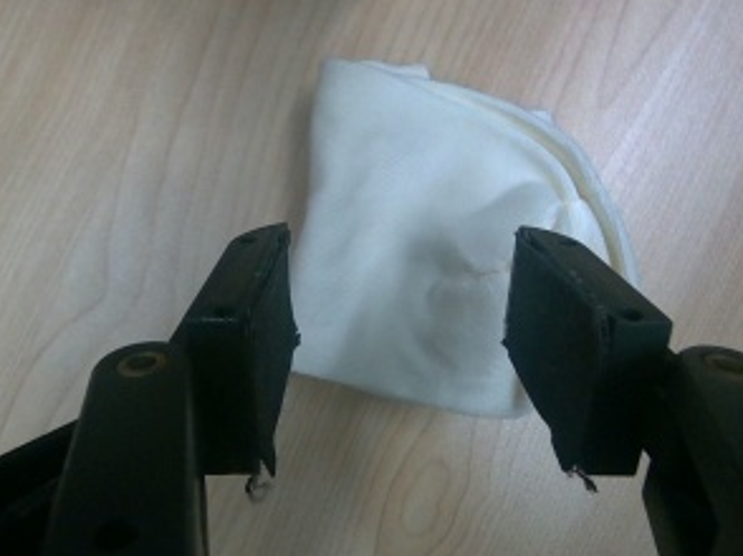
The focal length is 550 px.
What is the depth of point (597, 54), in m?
0.170
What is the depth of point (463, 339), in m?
0.143
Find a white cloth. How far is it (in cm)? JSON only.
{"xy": [446, 168], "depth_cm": 14.0}
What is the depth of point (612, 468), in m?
0.079
